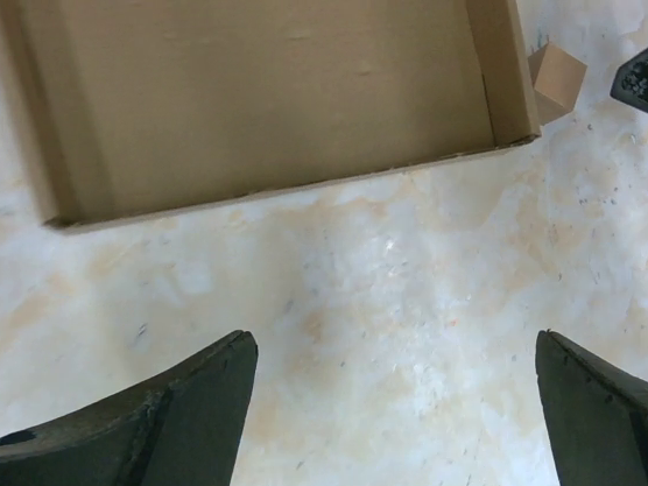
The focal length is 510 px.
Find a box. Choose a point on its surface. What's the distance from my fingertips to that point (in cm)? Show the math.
Where the fingertips would meet: pixel (393, 345), depth ≈ 14.9 cm
Box: pixel (202, 101), depth ≈ 21.2 cm
Forward = object depth - fingertip depth = 21.2 - 14.9 = 6.3 cm
Right of the fingertips ≈ -8.1 cm
Down from the fingertips ≈ -9.5 cm
Total distance = √(forward² + right² + down²) = √(6.3² + (-8.1)² + (-9.5)²) = 14.0 cm
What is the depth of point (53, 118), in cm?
19.4
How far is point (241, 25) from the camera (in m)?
0.217
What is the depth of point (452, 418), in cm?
25.0
